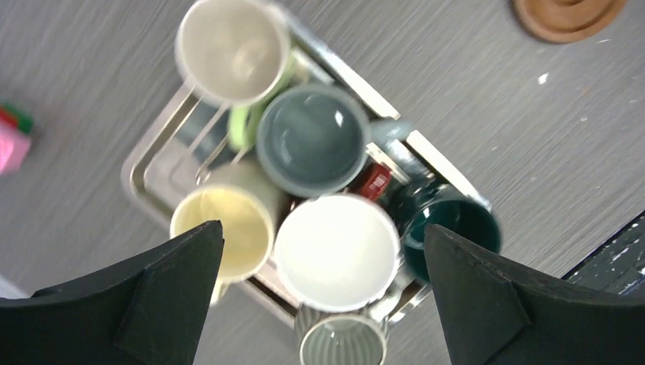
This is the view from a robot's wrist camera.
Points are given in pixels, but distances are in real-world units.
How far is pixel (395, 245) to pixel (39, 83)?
40.0 cm
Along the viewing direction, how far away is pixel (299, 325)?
34.5 cm
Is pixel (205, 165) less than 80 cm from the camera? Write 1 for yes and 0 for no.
1
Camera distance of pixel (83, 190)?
38.8 cm
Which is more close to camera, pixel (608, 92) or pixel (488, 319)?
pixel (488, 319)
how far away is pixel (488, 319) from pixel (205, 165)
33.9 cm
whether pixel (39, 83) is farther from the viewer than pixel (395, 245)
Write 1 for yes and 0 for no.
1
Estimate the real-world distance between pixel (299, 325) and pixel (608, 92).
39.6 cm
